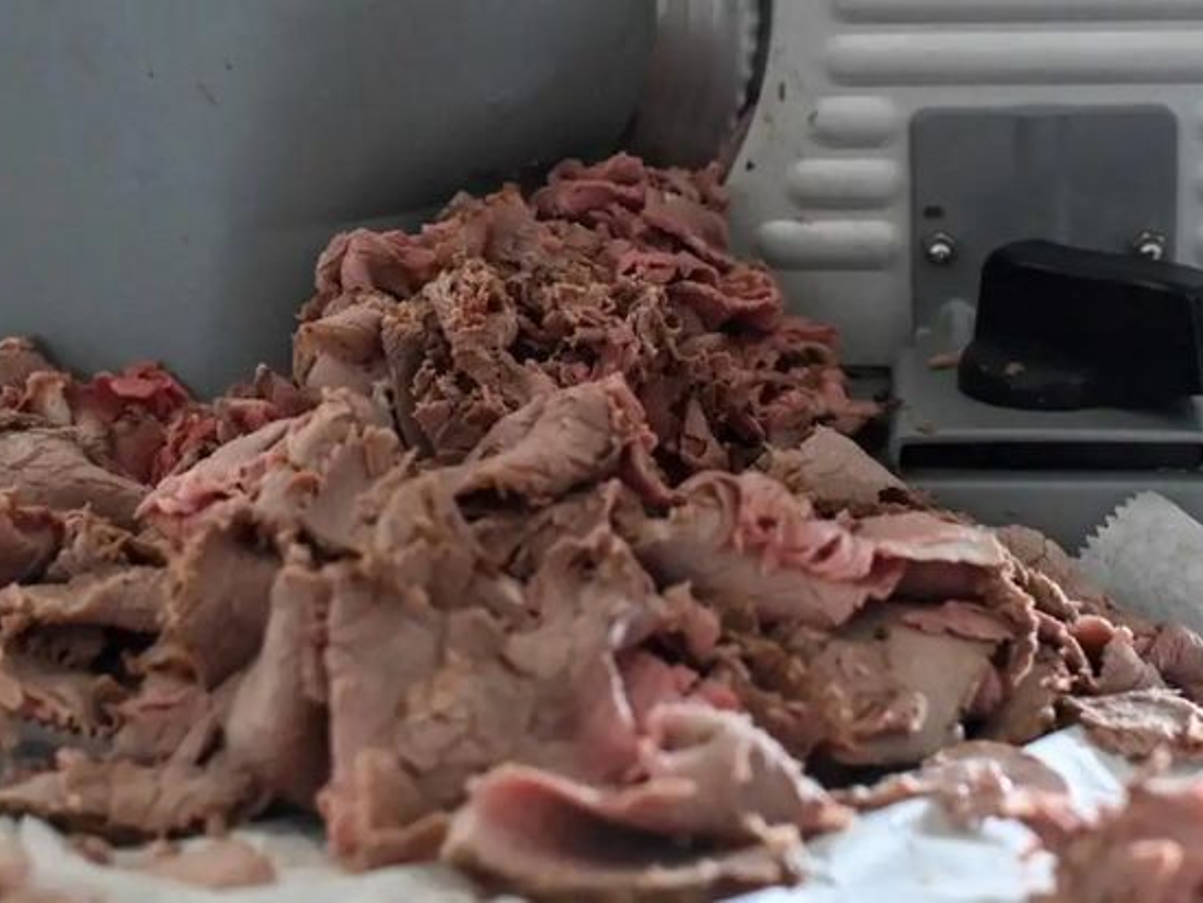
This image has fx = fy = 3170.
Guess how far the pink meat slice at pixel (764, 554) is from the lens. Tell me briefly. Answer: Depth: 29.4 in.
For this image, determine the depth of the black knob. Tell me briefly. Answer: Roughly 35.0 in from the viewpoint.
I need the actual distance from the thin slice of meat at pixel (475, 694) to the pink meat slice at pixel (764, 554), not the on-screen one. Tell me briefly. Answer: Somewhere around 3.8 in.
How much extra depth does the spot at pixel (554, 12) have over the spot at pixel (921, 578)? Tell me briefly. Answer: 6.3 in.
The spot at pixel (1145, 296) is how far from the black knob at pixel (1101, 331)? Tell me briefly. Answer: Approximately 0.7 in.
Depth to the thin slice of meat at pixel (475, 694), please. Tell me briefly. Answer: 27.1 in, roughly.
